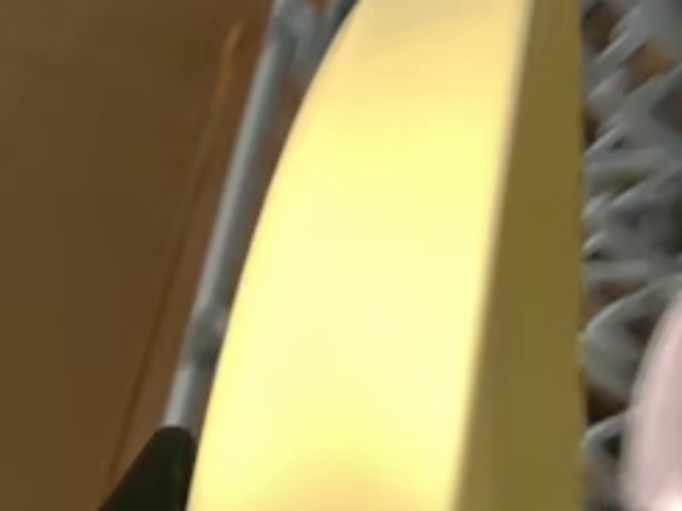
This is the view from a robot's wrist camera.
nearer item, the spot at column 498, row 154 vs the spot at column 655, row 12: The spot at column 498, row 154.
dist the spot at column 342, row 459 to the spot at column 498, row 154: 2.8 cm.
the spot at column 456, row 168-the spot at column 672, row 202 closer to camera: The spot at column 456, row 168.
the spot at column 672, row 202 distance from the spot at column 655, row 12: 10.0 cm.
